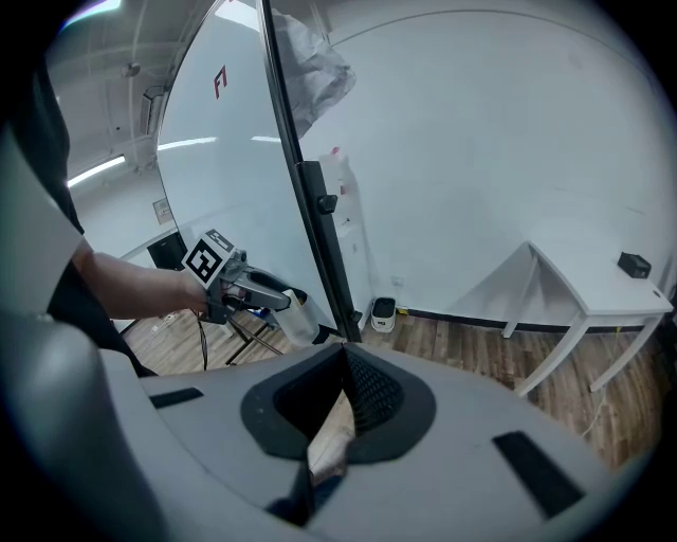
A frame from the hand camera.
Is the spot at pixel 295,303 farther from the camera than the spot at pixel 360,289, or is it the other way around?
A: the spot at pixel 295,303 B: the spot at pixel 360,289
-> B
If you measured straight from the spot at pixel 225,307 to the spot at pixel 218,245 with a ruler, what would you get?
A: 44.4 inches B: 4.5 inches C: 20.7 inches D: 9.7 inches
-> B
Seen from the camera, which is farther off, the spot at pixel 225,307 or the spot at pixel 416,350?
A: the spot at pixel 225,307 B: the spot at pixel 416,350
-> B
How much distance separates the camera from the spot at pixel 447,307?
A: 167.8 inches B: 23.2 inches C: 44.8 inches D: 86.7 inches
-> C
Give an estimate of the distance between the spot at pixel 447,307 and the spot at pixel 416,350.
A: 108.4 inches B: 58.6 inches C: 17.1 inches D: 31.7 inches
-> C
